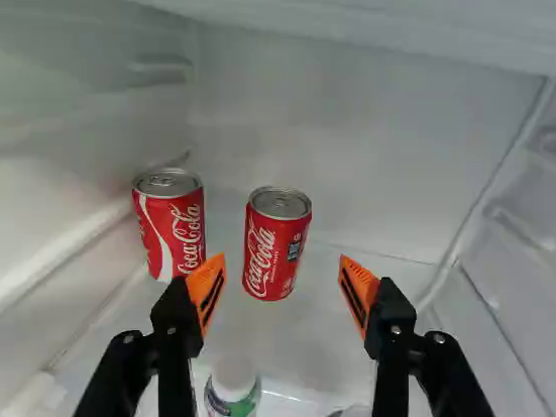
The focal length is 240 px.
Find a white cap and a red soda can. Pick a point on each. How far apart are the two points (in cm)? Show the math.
White cap: pixel (234, 377), depth ≈ 21.6 cm
Red soda can: pixel (276, 244), depth ≈ 20.8 cm
Difference across the image ≈ 12.6 cm
Depth difference = 21.6 - 20.8 = 0.8 cm
Distance = √(difference across the image² + depth difference²) = √(12.6² + 0.8²) = 12.6 cm
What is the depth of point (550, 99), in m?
0.224
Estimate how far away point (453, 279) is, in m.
0.330
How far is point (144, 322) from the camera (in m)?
0.263
